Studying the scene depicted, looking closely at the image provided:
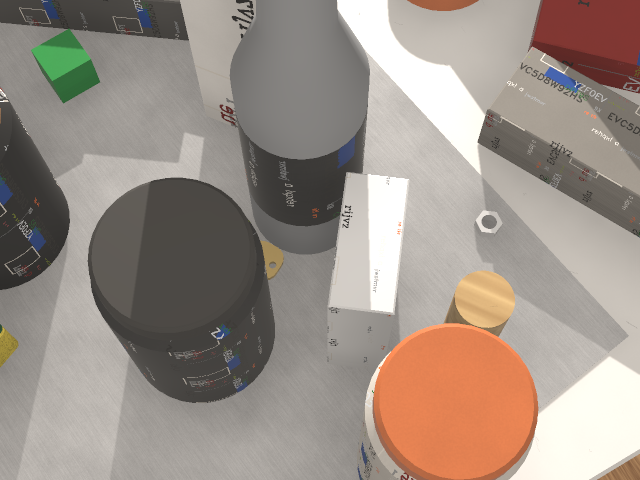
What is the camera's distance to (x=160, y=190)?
16.52 inches

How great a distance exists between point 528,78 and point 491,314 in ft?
0.516

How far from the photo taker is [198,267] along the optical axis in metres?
0.406

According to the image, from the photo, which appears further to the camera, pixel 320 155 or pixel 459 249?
pixel 459 249

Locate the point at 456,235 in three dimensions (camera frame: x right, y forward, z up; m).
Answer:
(0.075, 0.542, 0.002)

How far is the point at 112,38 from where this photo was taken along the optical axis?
1.940 ft

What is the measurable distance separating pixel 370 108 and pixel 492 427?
0.256 m

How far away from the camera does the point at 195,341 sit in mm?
412

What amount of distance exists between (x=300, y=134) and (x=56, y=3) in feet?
0.766

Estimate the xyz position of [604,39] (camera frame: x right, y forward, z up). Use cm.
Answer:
(16.1, 55.7, 11.3)

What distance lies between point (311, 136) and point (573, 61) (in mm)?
221

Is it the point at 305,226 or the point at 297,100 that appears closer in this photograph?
the point at 297,100

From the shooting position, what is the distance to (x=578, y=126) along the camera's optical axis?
524 mm

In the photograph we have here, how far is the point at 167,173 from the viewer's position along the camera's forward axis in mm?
557

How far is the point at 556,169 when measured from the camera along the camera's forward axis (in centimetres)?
53.6

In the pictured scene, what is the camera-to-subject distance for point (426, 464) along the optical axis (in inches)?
14.18

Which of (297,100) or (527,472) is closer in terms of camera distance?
(297,100)
